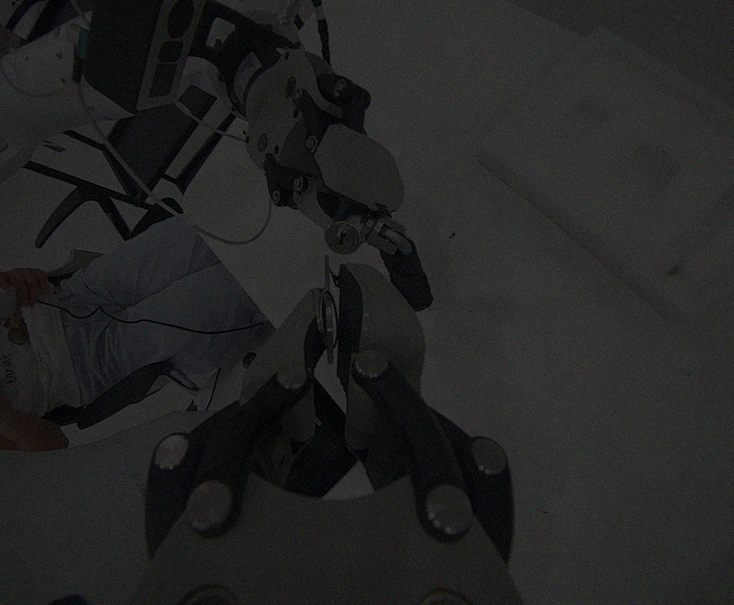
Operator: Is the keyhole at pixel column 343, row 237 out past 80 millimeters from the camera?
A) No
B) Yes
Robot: B)
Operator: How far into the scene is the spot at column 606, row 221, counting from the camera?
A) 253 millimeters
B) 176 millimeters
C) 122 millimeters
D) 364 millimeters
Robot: D)
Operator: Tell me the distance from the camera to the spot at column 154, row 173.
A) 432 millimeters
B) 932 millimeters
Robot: B)
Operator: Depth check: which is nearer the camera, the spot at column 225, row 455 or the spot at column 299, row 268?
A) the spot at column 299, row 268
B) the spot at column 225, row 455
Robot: B)
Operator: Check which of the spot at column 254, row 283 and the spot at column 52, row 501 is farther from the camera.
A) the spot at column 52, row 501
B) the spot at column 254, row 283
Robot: B)
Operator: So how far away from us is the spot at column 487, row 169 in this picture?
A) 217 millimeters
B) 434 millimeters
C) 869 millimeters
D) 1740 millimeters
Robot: B)
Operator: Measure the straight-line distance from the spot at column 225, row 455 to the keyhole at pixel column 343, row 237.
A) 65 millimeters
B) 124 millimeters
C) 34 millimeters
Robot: B)
